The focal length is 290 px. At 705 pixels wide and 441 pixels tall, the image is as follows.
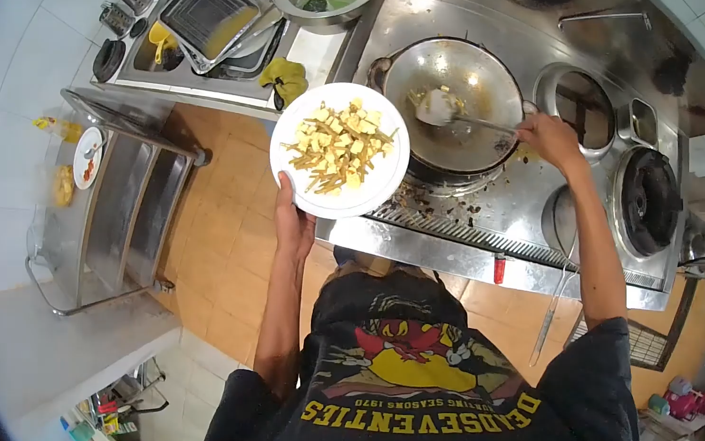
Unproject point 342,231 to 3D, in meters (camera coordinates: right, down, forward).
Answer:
(-0.023, 0.024, 0.657)

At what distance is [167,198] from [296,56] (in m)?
1.024

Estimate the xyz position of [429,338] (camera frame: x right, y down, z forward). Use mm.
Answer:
(106, 169, 382)

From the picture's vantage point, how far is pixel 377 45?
672mm

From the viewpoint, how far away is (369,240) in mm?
652

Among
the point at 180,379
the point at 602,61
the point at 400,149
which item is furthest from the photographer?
the point at 180,379

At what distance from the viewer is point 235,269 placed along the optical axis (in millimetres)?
1444

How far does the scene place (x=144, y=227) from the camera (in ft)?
4.270

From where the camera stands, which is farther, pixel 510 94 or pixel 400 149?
pixel 510 94

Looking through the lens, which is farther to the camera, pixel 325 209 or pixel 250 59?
pixel 250 59

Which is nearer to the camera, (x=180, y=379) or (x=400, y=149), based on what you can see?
(x=400, y=149)

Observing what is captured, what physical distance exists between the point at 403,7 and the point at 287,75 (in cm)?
38.1

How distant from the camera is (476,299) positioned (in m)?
1.388

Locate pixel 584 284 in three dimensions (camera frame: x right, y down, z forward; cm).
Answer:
(30.4, 9.3, 29.3)

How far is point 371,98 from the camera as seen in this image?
0.460 metres

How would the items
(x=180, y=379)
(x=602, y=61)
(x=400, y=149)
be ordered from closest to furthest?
(x=400, y=149), (x=602, y=61), (x=180, y=379)

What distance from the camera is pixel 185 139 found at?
1.430 metres

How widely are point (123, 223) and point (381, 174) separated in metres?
1.184

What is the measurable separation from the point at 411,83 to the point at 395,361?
57.0 cm

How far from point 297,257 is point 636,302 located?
1.049 m

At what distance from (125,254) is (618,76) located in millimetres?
2035

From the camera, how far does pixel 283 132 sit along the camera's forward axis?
45.8 cm

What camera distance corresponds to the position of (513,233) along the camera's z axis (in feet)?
2.152
